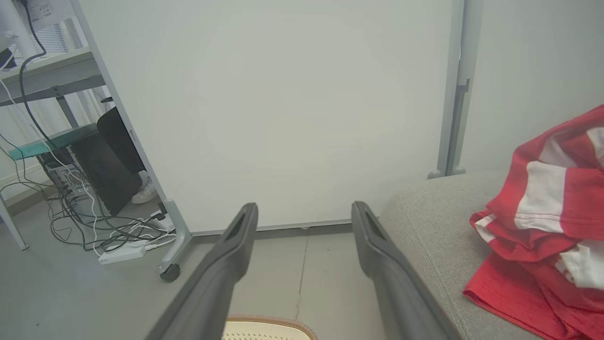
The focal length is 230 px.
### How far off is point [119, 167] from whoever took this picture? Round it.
about 146 centimetres

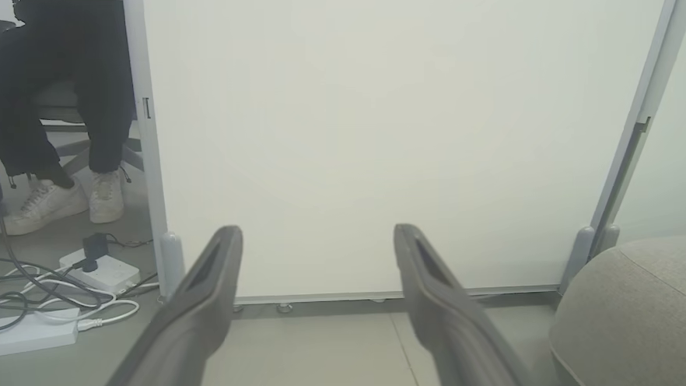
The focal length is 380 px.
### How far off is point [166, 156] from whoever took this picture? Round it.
about 69 centimetres

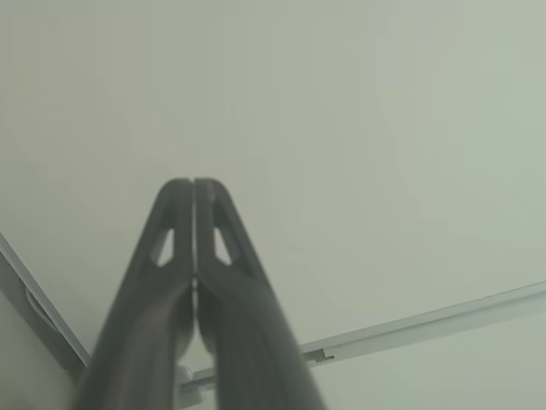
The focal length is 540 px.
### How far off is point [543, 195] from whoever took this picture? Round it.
about 88 centimetres

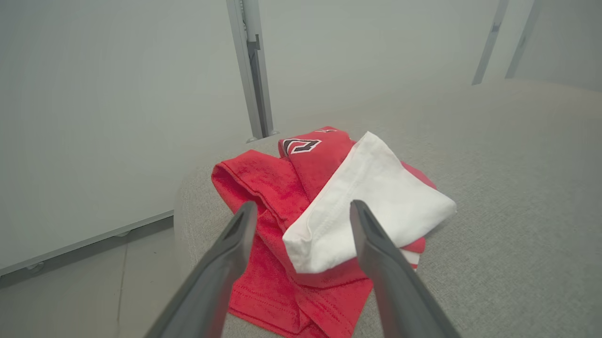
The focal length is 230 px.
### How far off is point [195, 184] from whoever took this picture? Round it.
about 33 centimetres

